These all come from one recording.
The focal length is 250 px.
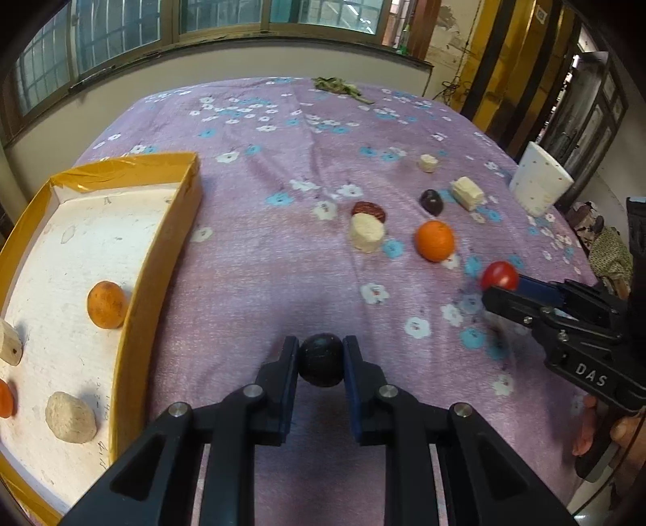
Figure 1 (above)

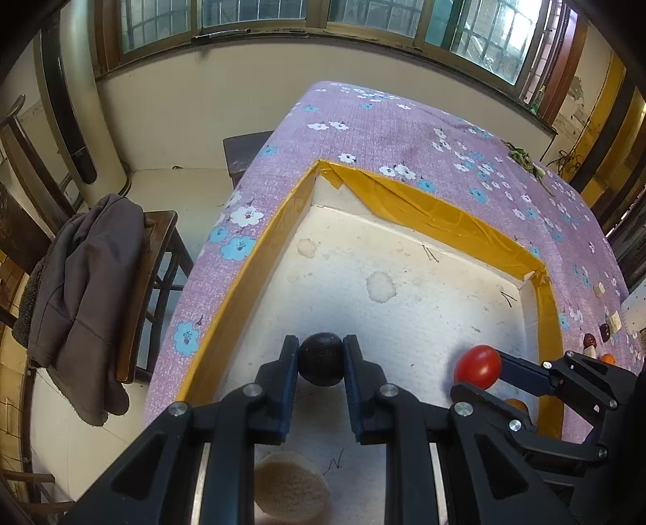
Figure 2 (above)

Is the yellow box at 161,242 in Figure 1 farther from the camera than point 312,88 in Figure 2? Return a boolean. False
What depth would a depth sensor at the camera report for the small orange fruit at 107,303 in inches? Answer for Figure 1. 4.4 inches.
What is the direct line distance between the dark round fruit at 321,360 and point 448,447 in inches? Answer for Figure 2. 2.6 inches.
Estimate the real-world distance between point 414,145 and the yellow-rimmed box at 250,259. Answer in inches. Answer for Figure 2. 11.8 inches.
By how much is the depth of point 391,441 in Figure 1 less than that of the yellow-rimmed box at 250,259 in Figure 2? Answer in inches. 2.0 inches.
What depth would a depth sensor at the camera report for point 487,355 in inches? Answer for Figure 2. 4.6 inches.
